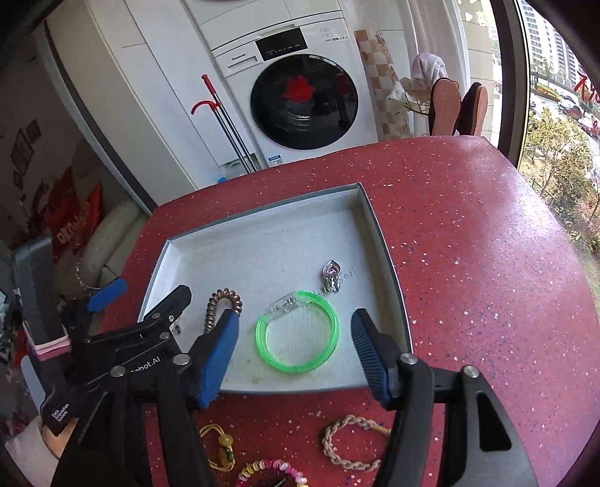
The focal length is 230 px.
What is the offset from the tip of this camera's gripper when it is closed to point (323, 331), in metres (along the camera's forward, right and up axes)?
(0.066, 0.025, -0.031)

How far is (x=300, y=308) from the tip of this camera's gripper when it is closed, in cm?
8.8

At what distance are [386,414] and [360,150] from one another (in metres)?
0.379

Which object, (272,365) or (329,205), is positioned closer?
(272,365)

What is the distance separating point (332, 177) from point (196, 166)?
876mm

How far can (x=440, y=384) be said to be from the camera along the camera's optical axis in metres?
0.062

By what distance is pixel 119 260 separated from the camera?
0.868 m

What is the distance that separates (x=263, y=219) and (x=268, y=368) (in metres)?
0.181

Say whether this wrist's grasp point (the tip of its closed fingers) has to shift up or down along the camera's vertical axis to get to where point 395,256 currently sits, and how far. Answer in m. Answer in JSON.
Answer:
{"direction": "up", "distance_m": 0.035}

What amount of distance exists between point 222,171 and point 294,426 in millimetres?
1298

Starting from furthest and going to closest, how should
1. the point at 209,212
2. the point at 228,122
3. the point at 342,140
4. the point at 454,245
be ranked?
the point at 342,140 → the point at 228,122 → the point at 209,212 → the point at 454,245

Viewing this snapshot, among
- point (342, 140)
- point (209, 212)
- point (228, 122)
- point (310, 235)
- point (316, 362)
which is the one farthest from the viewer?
point (342, 140)

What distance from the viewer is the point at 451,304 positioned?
0.557 feet

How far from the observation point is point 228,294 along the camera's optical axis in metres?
0.237

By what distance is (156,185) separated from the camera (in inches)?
35.88

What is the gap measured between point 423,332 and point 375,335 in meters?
0.113

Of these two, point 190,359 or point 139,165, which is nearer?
point 190,359

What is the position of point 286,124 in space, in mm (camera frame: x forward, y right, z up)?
(984, -36, 630)

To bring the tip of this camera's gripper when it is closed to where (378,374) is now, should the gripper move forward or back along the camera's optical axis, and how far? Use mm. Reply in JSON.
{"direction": "back", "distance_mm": 57}

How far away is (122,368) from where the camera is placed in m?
0.063

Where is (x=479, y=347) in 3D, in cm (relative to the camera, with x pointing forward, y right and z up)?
(13.7, 15.7, -7.8)

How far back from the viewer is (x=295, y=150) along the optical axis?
110.0 cm

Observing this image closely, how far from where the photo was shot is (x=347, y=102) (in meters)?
0.873

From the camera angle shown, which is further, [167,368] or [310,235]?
[310,235]

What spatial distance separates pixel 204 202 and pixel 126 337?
0.350 m

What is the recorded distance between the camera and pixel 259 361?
197mm

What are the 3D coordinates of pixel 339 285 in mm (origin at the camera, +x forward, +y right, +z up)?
(218, 44, -28)
